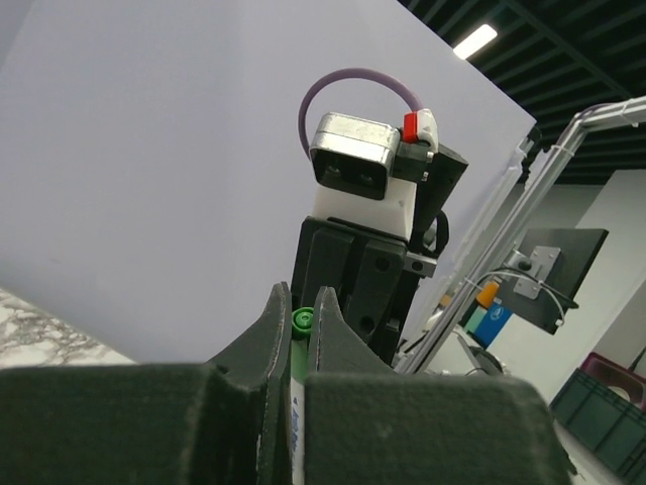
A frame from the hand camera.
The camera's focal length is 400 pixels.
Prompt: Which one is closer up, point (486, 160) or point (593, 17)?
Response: Point (486, 160)

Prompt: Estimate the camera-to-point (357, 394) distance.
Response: ~0.03 metres

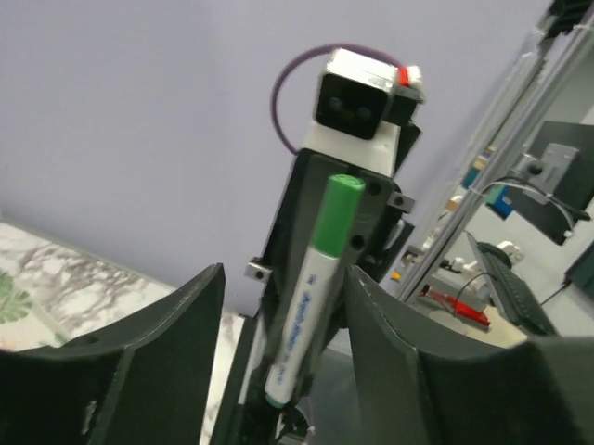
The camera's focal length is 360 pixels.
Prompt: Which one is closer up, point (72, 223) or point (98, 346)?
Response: Point (98, 346)

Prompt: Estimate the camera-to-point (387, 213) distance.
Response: ~0.23 metres

